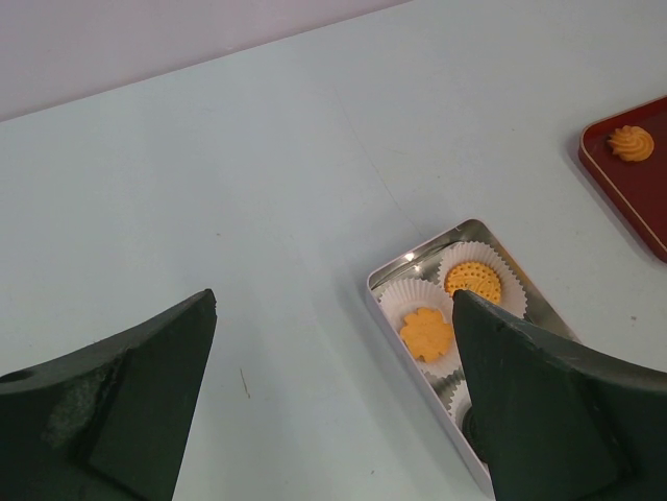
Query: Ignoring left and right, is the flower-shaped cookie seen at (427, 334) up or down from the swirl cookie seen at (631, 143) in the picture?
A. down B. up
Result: A
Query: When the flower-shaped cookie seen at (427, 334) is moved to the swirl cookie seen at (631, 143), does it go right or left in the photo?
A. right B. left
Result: A
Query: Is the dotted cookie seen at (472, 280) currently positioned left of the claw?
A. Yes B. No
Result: B
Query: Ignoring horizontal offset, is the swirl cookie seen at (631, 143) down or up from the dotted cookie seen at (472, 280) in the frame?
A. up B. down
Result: A
